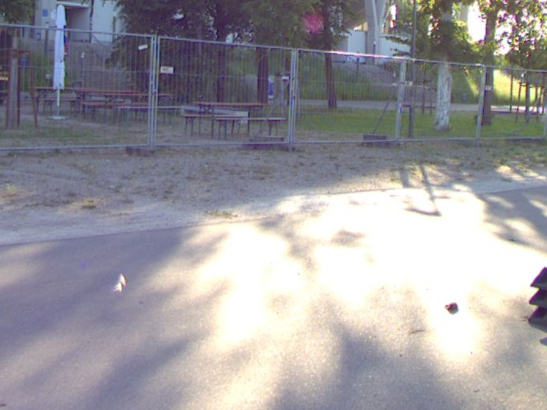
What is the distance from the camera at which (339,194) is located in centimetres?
1073

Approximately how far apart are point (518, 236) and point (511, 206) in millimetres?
2235

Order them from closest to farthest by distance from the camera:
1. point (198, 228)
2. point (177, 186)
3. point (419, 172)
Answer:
point (198, 228), point (177, 186), point (419, 172)

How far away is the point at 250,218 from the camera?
8.57 m

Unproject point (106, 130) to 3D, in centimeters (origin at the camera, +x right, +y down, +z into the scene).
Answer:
(-382, -162, 1883)

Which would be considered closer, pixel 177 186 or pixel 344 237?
pixel 344 237

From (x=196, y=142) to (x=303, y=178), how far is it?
531cm

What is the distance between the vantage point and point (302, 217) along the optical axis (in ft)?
29.0

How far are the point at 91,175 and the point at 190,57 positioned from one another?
19285 mm

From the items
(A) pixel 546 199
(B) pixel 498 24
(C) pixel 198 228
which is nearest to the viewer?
(C) pixel 198 228

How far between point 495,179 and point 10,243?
345 inches

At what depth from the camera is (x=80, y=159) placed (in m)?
12.2

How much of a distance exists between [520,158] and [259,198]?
29.7 feet

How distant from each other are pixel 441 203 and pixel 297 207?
214cm

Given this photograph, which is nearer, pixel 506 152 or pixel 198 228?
pixel 198 228

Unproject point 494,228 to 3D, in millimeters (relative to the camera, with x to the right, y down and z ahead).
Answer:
(2245, 211, 9005)

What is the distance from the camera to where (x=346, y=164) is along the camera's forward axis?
46.1ft

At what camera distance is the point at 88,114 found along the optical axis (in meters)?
23.4

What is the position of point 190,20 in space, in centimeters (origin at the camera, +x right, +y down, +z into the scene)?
(-315, -669, 3118)

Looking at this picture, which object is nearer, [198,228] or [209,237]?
[209,237]

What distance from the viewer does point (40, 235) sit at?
714cm

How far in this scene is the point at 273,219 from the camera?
869cm

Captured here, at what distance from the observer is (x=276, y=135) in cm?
1979
